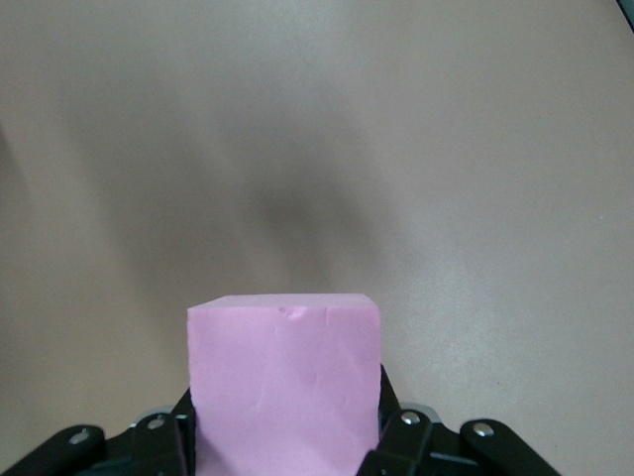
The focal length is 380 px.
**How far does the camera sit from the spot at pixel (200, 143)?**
16.0 inches.

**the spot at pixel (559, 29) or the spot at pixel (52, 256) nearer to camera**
The spot at pixel (559, 29).

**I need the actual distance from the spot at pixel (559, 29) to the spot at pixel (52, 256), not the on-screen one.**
22.6 inches.

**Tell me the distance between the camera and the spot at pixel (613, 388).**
13.4 inches.

